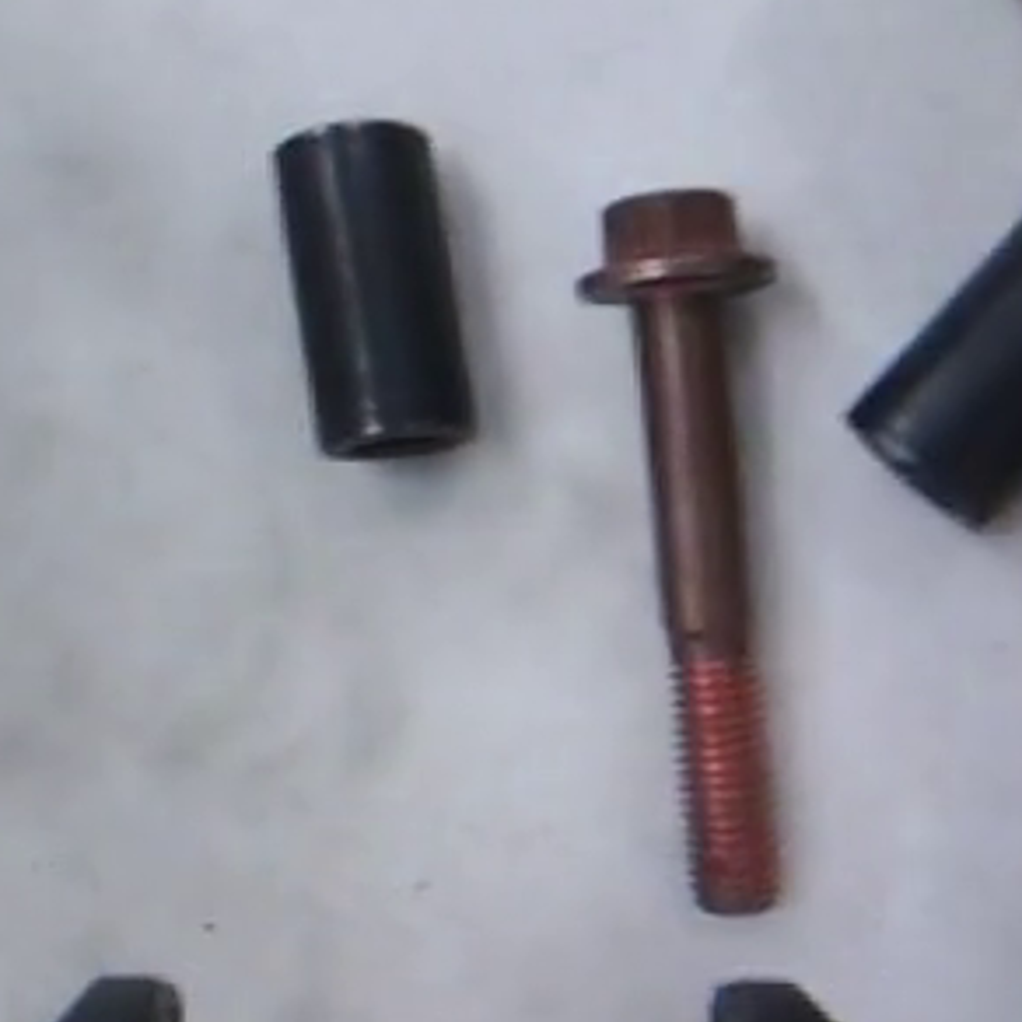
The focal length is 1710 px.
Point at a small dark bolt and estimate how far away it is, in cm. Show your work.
Position in the image: (680, 264)
Opposite edges: (676, 190), (683, 792)
Size in the image = √((683 − 676)² + (792 − 190)²) = 602 px
Actual size ≈ 6.2 cm
Distance = focal length × actual size / size in the image = 1710 × 6.2 / 602 = 17.6 cm
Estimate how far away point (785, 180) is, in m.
0.185
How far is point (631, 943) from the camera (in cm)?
18.9
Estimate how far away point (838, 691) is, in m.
0.183
